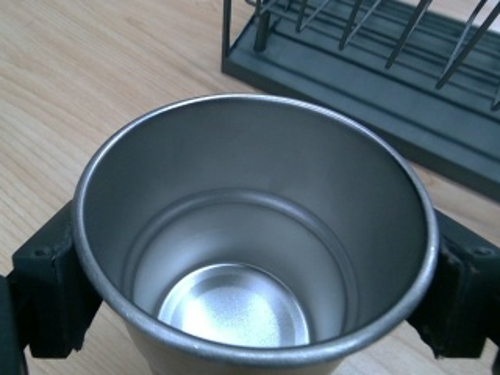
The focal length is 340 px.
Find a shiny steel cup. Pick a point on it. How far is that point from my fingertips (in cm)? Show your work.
Where the fingertips would meet: at (238, 207), depth ≈ 11.2 cm
Shiny steel cup: at (257, 230), depth ≈ 11.6 cm
Ahead = object depth − fingertip depth = 11.6 − 11.2 = 0.4 cm
Right of the fingertips ≈ 0.7 cm
Down from the fingertips ≈ 0.8 cm
Distance = √(ahead² + right² + down²) = √(0.4² + 0.7² + 0.8²) = 1.1 cm
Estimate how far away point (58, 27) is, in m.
0.275
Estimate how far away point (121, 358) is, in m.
0.147
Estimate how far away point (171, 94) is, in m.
0.234
